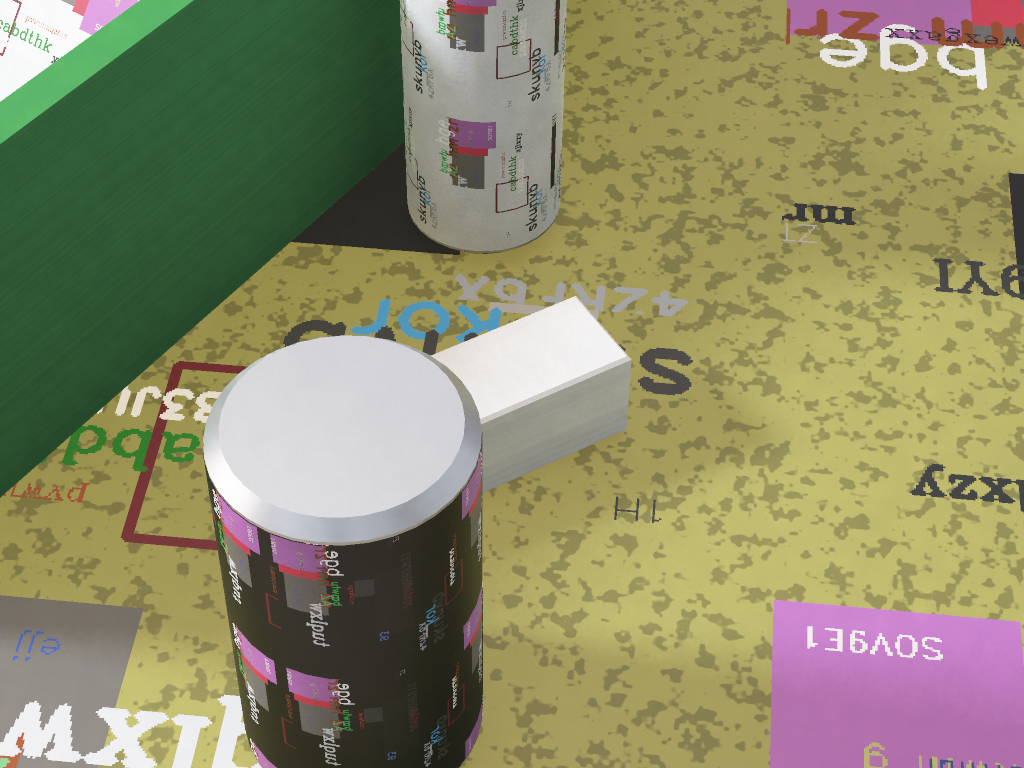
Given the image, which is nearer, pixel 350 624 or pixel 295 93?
pixel 350 624

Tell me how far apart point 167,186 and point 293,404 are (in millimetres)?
166

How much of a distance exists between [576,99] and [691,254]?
0.09 metres

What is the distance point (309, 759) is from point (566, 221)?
0.817ft

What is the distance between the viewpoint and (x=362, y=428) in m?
0.48

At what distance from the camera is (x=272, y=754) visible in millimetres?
542

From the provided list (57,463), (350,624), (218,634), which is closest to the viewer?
(350,624)

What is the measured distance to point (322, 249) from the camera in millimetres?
703

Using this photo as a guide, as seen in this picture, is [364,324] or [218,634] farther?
[364,324]

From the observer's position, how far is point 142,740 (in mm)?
567

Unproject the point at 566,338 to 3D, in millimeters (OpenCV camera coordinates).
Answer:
(17, -14, 627)

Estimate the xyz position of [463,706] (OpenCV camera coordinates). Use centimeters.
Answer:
(-1.3, 8.5, 53.9)

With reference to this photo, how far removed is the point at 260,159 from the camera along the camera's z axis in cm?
66.8

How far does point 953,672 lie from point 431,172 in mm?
235

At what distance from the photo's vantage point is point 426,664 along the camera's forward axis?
1.669ft

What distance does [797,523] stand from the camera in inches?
24.48

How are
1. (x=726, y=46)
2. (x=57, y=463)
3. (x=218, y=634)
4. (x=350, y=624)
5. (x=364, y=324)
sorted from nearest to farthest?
(x=350, y=624)
(x=218, y=634)
(x=57, y=463)
(x=364, y=324)
(x=726, y=46)

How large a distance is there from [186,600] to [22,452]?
0.07m

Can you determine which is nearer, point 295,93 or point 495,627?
point 495,627

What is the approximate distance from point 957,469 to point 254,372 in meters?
0.25

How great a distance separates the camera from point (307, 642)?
49.3cm

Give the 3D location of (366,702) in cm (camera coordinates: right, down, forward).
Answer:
(-3.6, 7.9, 51.0)

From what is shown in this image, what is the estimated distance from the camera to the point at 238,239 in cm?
67.7
